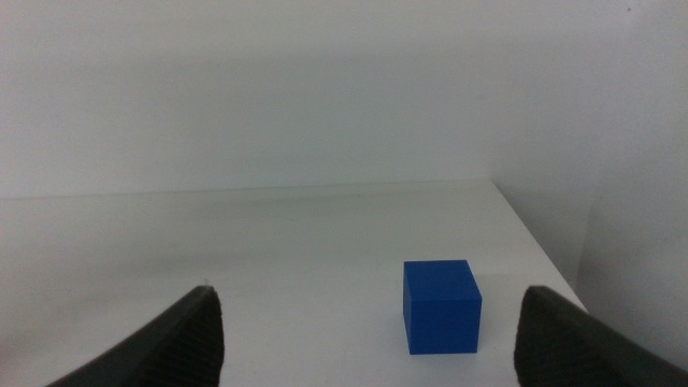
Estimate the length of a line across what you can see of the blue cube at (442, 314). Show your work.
Real size ≈ 6.8 cm
Edge pixels: (442, 260), (442, 353)
Apparent size = 353 - 260 = 93 px
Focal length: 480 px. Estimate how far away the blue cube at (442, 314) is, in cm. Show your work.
Depth = focal length * real size / apparent size = 480 * 6.8 / 93 = 35.1 cm
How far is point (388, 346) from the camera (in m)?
0.373
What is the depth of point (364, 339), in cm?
38.2
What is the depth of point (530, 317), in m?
0.110
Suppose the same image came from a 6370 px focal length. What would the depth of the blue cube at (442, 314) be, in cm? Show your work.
Depth = focal length * real size / apparent size = 6370 * 6.8 / 93 = 465.8 cm
